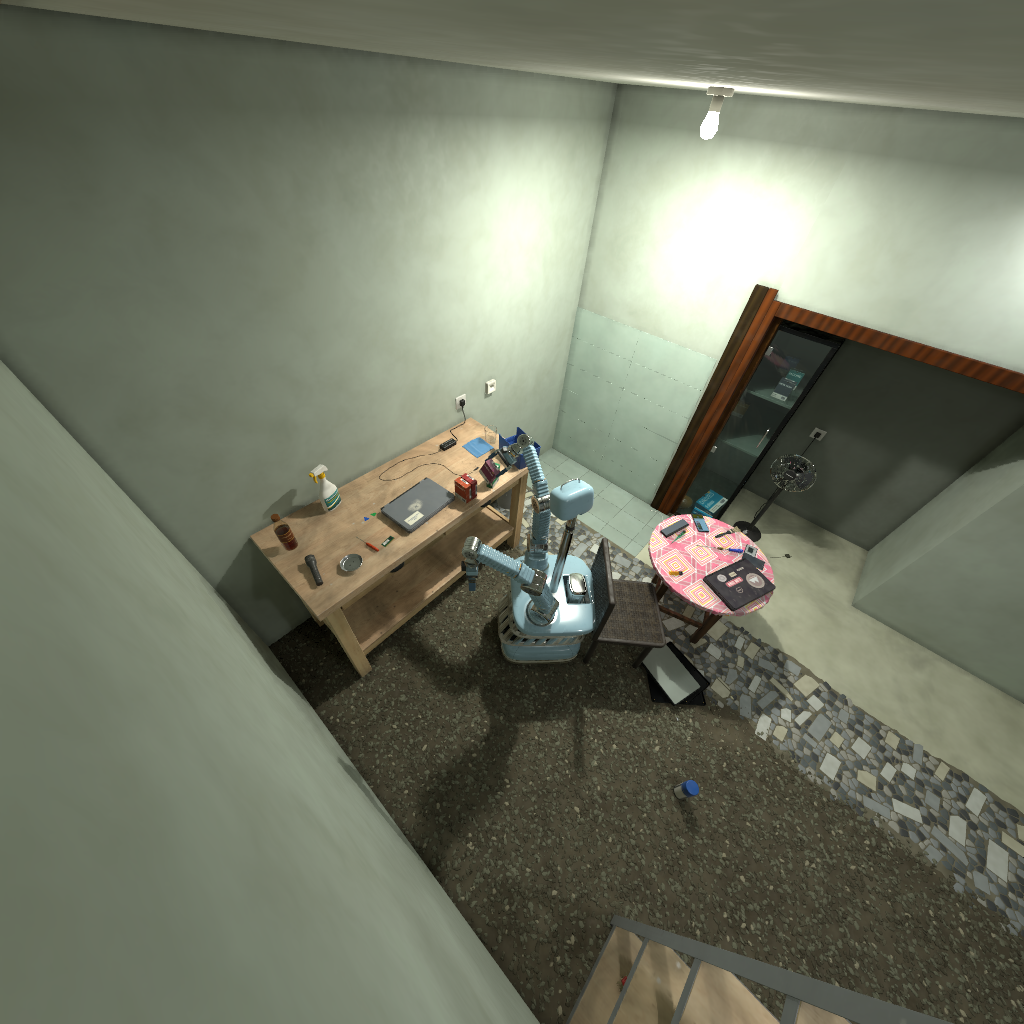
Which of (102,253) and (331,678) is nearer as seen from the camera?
(102,253)

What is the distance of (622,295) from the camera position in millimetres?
2713

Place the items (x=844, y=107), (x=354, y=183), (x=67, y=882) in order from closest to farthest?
(x=67, y=882) < (x=354, y=183) < (x=844, y=107)

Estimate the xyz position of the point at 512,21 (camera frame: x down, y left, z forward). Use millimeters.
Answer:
(-493, -1, 393)

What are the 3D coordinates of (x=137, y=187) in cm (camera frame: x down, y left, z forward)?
(-89.8, 103.7, 108.3)

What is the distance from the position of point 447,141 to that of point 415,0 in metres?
1.720

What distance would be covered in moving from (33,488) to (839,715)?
11.453ft

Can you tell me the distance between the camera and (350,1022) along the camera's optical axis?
1.141 ft

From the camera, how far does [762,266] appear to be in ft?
6.984

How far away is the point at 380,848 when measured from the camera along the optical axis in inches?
42.15

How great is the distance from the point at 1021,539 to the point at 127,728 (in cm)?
357.2

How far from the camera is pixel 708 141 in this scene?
2.014m

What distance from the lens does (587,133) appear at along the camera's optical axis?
7.101 ft

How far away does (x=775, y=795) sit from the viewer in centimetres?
208.4

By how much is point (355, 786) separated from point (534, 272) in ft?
9.230

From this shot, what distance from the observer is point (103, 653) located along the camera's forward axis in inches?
16.34

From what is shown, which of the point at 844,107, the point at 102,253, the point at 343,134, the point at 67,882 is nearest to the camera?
the point at 67,882

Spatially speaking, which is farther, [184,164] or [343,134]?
[343,134]

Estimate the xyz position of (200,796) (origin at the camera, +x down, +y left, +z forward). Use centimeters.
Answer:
(28.3, 30.9, 38.8)

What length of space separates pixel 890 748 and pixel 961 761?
0.396m

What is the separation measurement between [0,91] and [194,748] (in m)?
1.487

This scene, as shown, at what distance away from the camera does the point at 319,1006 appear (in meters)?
0.323

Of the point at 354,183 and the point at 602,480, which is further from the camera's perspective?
the point at 602,480
